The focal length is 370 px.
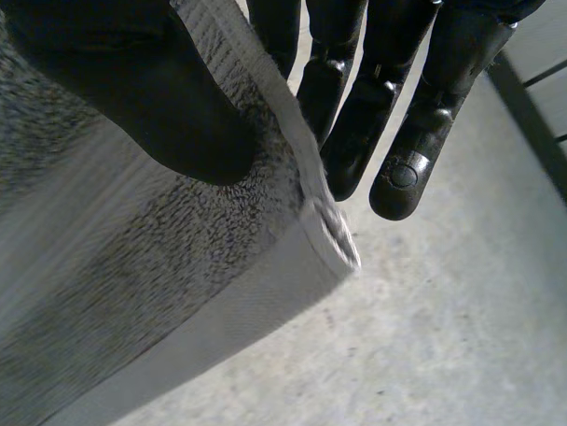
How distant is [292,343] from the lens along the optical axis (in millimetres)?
679

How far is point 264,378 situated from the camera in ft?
2.084

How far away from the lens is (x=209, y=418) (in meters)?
0.571

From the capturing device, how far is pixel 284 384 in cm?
65.5

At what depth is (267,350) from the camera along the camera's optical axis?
647mm

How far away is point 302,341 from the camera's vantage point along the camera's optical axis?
693mm

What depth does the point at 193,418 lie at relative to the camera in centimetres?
55.5

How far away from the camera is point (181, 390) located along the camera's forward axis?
55.3cm

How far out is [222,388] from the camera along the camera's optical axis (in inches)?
23.27

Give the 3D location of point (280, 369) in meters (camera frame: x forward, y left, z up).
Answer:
(0.655, 0.006, -0.278)
